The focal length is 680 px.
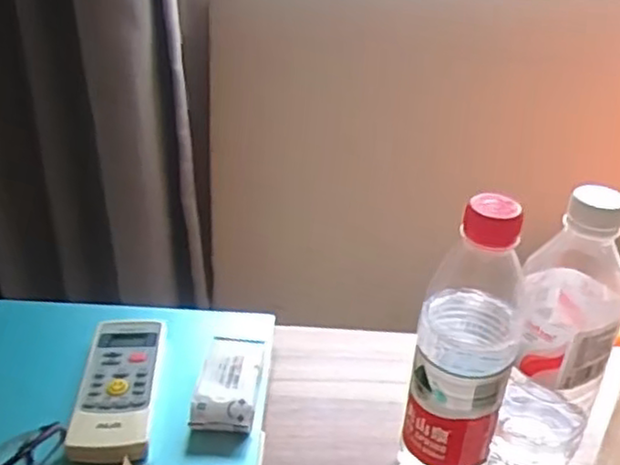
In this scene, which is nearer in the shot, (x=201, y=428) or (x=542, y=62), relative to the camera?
(x=201, y=428)

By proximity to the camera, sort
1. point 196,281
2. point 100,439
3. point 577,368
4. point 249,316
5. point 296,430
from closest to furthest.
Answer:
point 577,368, point 100,439, point 296,430, point 249,316, point 196,281

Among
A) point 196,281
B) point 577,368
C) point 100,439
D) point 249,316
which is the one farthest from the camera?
point 196,281

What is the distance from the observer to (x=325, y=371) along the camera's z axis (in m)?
0.582

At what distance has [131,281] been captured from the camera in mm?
1270

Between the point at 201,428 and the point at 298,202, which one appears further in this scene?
the point at 298,202

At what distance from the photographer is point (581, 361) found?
0.407 metres

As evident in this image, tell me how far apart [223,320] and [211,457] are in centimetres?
14.2

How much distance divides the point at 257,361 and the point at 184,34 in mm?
758

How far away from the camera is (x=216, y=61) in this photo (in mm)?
1228

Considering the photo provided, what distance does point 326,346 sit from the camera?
2.024 feet

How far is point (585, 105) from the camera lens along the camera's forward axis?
56.39 inches

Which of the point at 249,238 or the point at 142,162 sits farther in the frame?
the point at 249,238

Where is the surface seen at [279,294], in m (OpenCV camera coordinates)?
(-0.066, 0.138, 1.492)

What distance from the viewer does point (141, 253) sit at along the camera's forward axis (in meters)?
1.251

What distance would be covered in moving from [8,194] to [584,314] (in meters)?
1.190

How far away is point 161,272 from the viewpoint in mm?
1291

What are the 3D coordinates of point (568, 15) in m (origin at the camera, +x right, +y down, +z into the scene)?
(0.519, -0.433, 1.354)

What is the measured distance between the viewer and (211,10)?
117.9cm

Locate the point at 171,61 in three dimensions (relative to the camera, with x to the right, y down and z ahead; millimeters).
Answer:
(-224, -277, 1133)

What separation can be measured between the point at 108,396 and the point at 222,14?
85.6 cm

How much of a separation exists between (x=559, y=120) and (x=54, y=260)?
1.086 meters

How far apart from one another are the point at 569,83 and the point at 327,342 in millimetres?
1038
